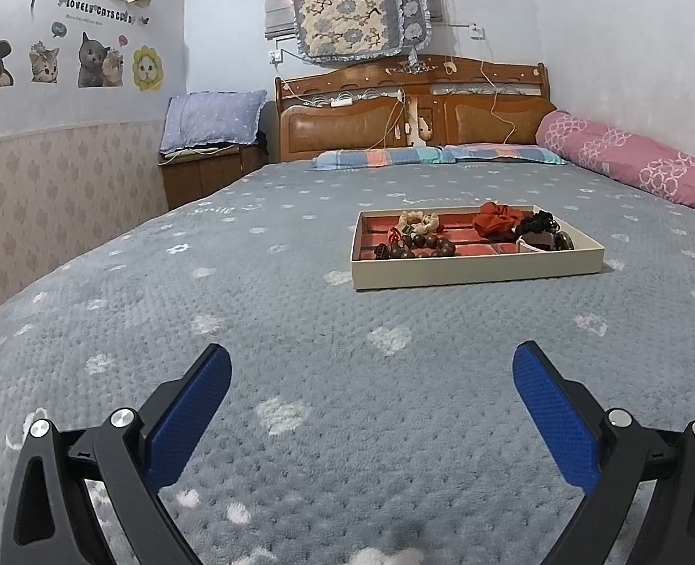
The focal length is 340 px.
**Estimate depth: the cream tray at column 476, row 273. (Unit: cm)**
37.5 centimetres.

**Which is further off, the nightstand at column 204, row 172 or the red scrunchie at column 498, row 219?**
The nightstand.

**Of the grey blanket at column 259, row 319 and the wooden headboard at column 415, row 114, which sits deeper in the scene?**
The wooden headboard.

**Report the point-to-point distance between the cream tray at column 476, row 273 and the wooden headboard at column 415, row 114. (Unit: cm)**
177.3 centimetres.

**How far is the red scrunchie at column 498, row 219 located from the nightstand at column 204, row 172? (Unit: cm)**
182.8 centimetres.

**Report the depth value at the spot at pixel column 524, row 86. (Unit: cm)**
174.2 centimetres.

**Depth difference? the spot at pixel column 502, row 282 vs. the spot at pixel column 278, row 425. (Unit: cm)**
15.7 centimetres.

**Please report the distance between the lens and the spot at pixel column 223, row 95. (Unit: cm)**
184.2 centimetres.

